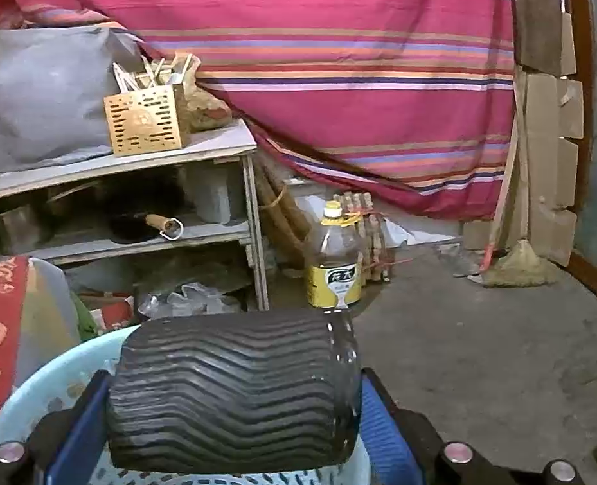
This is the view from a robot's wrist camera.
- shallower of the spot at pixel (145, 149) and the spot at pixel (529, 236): the spot at pixel (145, 149)
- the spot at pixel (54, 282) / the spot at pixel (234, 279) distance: 22.9 inches
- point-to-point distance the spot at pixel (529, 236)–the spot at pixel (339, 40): 38.9 inches
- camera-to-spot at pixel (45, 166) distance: 30.0 inches
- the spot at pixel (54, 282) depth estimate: 19.9 inches
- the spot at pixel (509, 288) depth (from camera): 48.2 inches
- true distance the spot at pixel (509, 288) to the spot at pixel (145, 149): 47.1 inches
